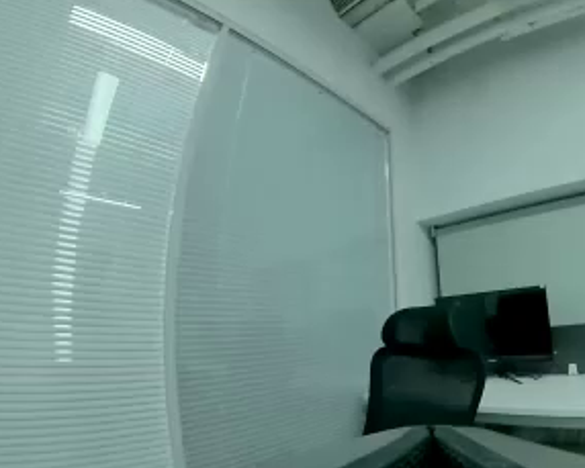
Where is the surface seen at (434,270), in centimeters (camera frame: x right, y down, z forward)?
(102.3, 26.2, 210.0)

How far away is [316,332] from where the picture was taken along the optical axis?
4.680 feet

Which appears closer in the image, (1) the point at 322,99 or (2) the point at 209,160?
(2) the point at 209,160

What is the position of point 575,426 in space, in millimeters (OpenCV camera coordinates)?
(862, 637, 587)

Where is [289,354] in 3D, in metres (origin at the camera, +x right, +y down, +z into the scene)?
(-0.035, 0.511, 1.317)

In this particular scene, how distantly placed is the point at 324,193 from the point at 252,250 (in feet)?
1.757

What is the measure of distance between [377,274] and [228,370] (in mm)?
994

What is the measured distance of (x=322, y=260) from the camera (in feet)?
5.095

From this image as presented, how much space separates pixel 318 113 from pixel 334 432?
1.691 metres

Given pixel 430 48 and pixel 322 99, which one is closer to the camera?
pixel 322 99

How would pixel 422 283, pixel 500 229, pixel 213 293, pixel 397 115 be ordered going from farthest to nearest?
pixel 397 115
pixel 422 283
pixel 500 229
pixel 213 293

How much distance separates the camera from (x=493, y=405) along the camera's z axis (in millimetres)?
879

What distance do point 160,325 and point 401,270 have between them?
1.399 meters

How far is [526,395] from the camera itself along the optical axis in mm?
896

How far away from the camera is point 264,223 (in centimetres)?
142.0

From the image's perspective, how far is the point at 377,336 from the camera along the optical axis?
163.8 centimetres

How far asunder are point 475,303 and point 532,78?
165.2 centimetres

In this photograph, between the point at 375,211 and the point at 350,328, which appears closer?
the point at 350,328

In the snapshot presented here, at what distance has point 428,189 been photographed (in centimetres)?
212.2

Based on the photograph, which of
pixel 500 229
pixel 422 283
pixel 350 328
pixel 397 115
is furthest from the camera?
pixel 397 115

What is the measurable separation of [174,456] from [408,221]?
185.0 centimetres

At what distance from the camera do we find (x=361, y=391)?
1.469 m

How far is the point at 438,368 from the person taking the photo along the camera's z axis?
0.841m
